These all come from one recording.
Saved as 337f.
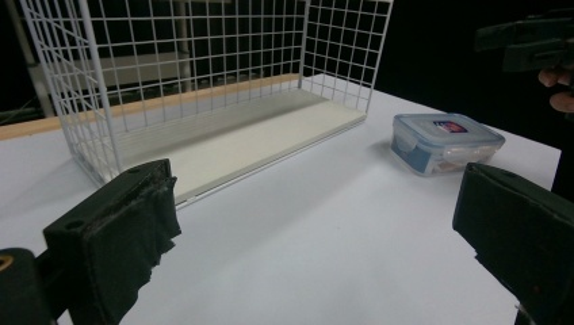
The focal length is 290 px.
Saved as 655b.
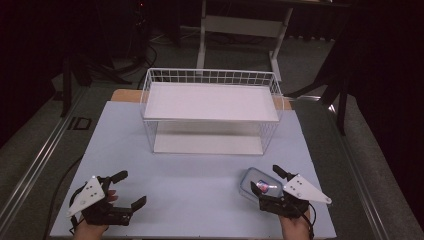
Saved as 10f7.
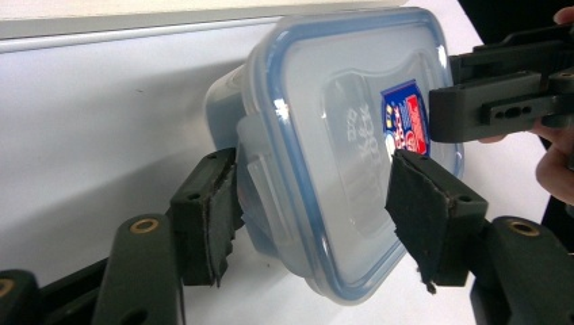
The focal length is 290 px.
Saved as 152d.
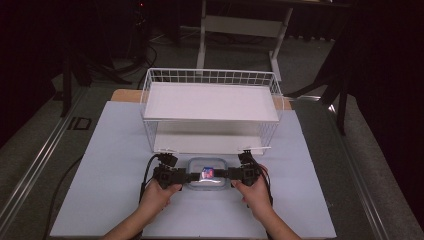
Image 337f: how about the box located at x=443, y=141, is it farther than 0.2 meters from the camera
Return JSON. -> {"estimate": true}
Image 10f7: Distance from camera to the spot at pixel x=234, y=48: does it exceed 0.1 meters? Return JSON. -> {"estimate": true}
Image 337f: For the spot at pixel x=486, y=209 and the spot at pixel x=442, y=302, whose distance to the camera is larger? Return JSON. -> {"estimate": "spot at pixel x=442, y=302"}
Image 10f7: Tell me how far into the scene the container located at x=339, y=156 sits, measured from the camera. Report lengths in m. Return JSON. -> {"estimate_m": 0.083}
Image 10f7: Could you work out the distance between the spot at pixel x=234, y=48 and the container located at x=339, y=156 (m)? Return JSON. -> {"estimate_m": 0.110}
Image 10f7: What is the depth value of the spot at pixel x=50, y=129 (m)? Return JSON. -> {"estimate_m": 0.104}
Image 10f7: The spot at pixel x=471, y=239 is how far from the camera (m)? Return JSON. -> {"estimate_m": 0.065}
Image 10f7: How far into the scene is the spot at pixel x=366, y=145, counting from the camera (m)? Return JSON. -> {"estimate_m": 0.091}
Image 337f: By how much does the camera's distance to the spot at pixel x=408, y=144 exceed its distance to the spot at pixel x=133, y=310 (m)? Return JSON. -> {"estimate_m": 0.179}
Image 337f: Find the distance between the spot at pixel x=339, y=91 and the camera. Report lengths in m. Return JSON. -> {"estimate_m": 0.627}
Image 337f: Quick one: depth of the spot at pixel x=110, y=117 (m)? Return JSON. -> {"estimate_m": 0.203}
